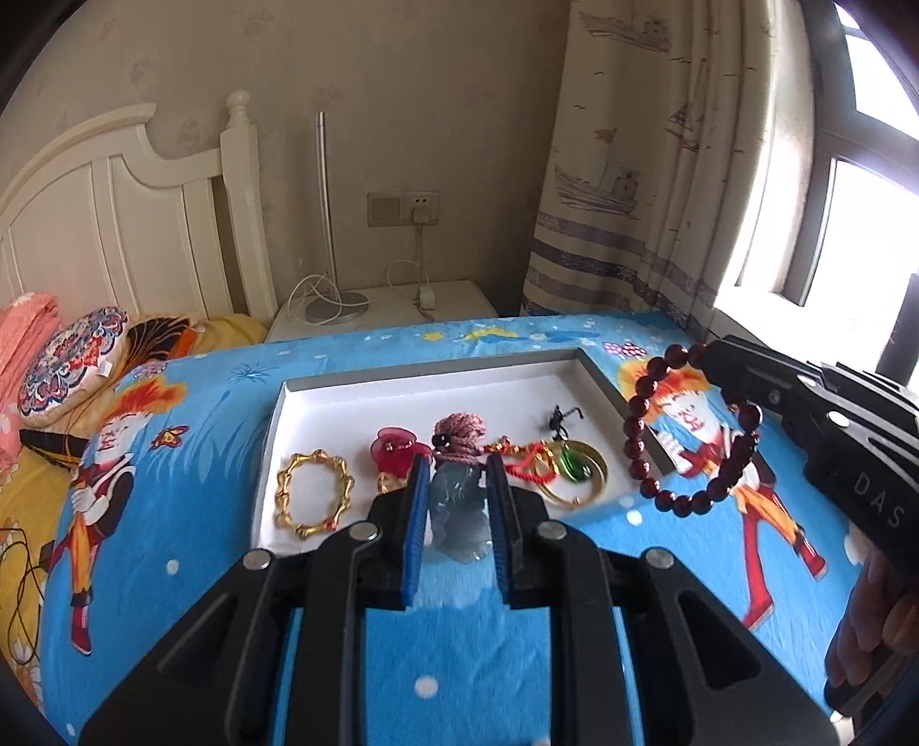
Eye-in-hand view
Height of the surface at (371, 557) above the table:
137 mm.
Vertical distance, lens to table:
219 mm.
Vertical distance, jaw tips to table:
111 mm.
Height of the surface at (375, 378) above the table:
19 mm.
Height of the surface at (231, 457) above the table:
0 mm.
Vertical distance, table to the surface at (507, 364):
19 mm.
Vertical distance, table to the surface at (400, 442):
21 mm.
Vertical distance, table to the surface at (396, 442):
21 mm.
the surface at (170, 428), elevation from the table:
0 mm.
